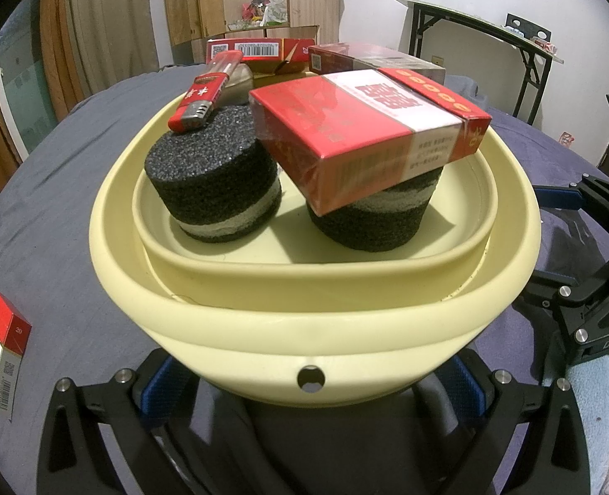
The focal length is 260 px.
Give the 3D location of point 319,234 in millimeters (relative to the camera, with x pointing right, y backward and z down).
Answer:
(7, -122, -6)

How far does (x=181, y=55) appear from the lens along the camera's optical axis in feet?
4.42

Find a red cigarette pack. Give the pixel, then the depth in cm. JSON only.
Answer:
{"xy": [370, 129], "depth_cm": 6.6}

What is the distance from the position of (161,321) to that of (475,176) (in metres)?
0.17

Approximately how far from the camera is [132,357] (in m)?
0.09

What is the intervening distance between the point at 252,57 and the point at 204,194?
0.14m

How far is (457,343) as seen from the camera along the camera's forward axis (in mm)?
62

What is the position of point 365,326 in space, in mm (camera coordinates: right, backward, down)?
(15, -62, 20)

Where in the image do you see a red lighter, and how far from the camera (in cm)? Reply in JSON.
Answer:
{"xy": [208, 96], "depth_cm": 10.5}

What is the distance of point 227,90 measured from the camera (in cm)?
13.2

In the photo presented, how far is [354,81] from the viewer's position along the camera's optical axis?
0.09 meters

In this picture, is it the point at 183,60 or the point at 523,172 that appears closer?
the point at 523,172

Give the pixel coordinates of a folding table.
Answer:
[482, 30]

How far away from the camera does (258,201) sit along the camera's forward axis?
113 mm

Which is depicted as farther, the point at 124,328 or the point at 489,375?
the point at 124,328

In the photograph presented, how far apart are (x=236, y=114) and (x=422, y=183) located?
0.09 meters

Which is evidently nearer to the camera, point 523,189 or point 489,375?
point 489,375

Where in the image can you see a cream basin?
(316, 316)

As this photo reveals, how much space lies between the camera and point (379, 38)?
4.083 feet

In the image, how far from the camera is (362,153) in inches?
2.56
